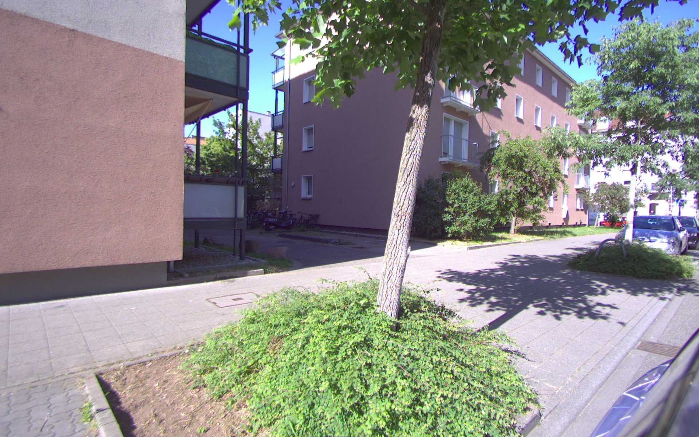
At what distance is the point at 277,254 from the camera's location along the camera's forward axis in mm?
9177

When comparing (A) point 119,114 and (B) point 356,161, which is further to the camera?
(B) point 356,161

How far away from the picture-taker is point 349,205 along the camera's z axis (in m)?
18.8

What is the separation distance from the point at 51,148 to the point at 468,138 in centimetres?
1816

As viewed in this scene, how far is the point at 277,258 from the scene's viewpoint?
9.07 m

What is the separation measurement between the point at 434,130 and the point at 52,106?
5.25m

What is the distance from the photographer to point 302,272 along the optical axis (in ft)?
25.4

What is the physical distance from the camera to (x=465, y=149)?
19469 mm

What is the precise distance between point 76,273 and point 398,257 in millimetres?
7710

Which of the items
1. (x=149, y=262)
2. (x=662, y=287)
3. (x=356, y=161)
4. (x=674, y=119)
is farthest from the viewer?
(x=356, y=161)

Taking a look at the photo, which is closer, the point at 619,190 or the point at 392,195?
the point at 392,195

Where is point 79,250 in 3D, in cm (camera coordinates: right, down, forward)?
(-383, 51, 522)

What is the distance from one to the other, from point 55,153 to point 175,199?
66.4 inches

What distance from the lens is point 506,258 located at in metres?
11.1

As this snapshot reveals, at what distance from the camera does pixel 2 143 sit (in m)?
4.65

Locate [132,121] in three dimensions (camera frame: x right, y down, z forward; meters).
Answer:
(-3.31, -1.39, 5.63)

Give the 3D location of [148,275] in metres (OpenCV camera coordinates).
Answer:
(-3.26, 0.98, 6.01)

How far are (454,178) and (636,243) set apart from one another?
6.51 m

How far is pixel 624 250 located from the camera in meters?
9.33

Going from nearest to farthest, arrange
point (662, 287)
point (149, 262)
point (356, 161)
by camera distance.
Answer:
point (149, 262), point (662, 287), point (356, 161)

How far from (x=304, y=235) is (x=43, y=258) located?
496 inches

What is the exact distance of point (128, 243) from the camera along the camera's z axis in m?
5.62
